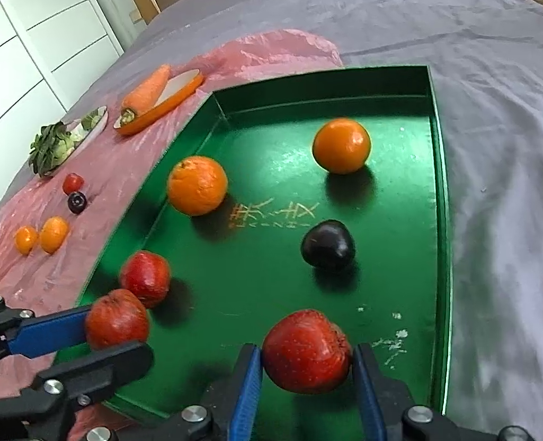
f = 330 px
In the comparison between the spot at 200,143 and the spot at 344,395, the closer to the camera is the spot at 344,395.
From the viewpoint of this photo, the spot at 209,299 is 191 mm away.
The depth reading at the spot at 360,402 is 90 mm.
